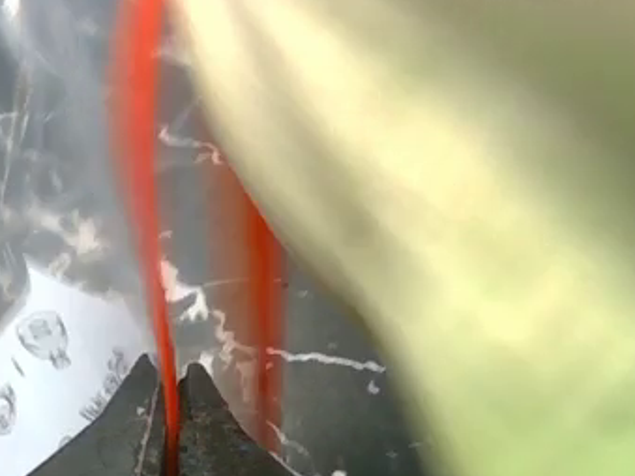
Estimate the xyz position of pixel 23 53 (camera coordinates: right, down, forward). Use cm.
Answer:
(-13.0, -8.2, 34.6)

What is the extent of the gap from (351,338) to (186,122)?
115 millimetres

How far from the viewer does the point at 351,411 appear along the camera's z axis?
0.943ft

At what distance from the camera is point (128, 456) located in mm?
95

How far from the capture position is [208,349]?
0.951ft

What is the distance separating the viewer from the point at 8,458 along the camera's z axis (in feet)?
0.877

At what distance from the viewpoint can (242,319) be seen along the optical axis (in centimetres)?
29.9

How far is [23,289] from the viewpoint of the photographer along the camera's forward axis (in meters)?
0.304

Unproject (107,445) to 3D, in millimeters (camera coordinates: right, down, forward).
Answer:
(-26, 26, 98)

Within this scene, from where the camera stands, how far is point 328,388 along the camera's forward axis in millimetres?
290

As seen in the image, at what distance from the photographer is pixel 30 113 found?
338 mm

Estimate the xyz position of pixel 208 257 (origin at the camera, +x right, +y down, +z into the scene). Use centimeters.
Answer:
(-4.3, 0.8, 31.1)

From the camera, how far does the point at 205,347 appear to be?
0.952 feet
